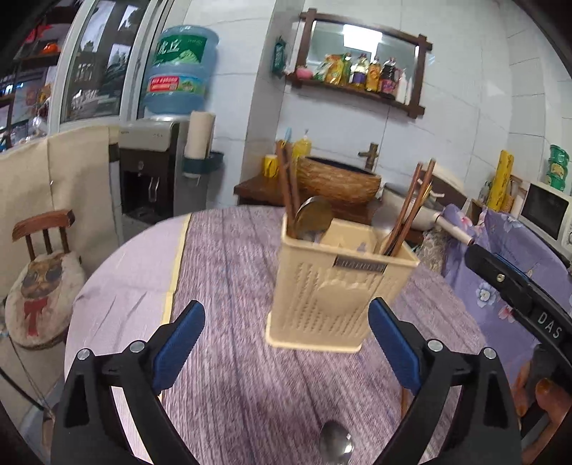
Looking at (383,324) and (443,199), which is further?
(443,199)

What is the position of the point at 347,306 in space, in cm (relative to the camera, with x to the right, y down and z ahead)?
(6.3, 6.9, 21.5)

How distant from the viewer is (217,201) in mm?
960

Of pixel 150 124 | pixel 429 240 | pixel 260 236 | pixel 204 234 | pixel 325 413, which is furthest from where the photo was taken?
pixel 429 240

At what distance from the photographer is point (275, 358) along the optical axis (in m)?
0.24

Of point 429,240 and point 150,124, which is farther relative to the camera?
point 429,240

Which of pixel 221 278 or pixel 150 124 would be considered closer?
pixel 221 278

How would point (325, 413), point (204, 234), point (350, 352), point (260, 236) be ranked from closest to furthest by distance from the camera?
point (325, 413)
point (350, 352)
point (204, 234)
point (260, 236)

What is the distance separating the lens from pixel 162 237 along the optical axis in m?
0.41

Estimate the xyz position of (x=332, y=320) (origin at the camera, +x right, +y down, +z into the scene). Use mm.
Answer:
(50, 88, 227)

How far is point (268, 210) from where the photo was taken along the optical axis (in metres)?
0.64

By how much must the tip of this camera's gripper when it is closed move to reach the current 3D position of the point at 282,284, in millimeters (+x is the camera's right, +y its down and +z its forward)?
(-4, 7, 75)

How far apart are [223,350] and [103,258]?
87.8cm

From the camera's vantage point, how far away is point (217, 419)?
0.15 metres

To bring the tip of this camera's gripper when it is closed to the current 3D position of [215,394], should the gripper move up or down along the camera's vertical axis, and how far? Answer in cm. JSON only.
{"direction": "down", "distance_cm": 12.6}

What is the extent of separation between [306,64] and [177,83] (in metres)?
0.76

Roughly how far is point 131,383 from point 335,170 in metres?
0.81

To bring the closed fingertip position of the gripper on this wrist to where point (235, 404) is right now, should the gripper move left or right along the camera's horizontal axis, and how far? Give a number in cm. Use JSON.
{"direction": "left", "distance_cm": 5.3}

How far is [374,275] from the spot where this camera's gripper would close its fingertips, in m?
0.11

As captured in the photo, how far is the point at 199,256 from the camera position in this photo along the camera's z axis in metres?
0.39

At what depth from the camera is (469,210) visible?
3.271 feet

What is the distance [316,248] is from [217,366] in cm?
17.3

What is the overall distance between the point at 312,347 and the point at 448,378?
0.23 metres

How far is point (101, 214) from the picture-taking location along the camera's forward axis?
0.67 metres

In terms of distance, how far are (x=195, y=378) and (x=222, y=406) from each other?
1.71 inches

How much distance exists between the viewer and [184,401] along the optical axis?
160 mm

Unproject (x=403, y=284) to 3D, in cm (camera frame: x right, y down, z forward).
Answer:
(12.1, 4.6, 20.1)
